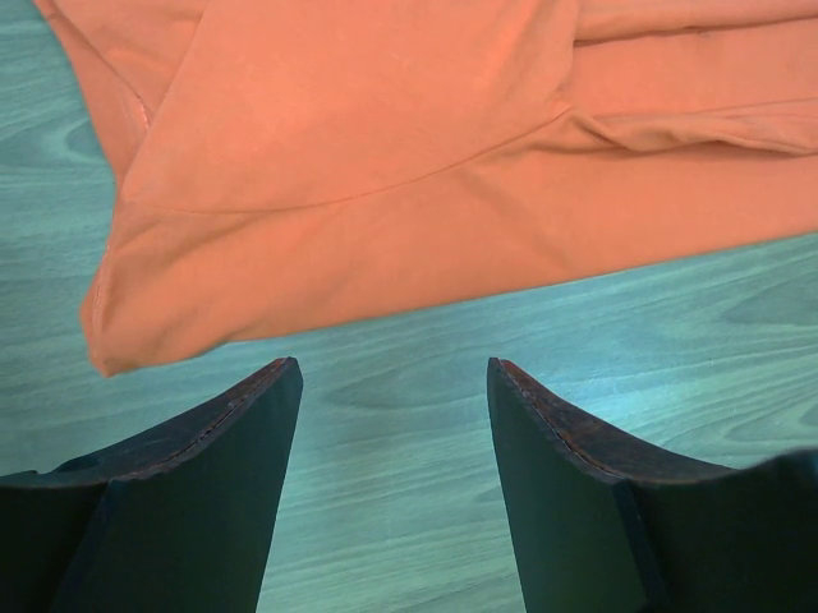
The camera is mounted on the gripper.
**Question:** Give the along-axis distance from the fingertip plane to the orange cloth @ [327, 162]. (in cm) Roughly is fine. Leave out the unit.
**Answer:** 12

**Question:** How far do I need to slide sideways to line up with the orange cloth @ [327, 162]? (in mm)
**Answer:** 33 left

